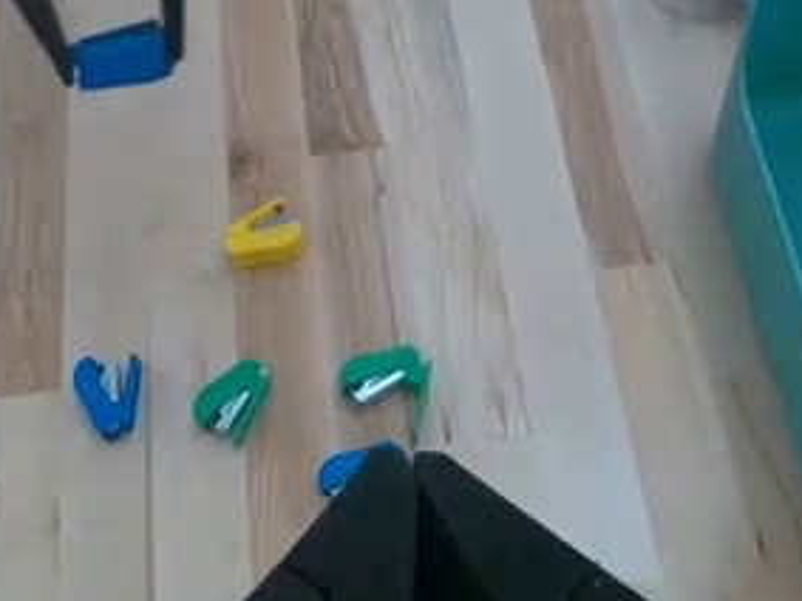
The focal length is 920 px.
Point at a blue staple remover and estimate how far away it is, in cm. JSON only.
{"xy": [106, 386], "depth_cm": 42.9}
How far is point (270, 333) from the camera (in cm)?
44.9
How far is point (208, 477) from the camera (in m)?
0.423
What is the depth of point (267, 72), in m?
0.509
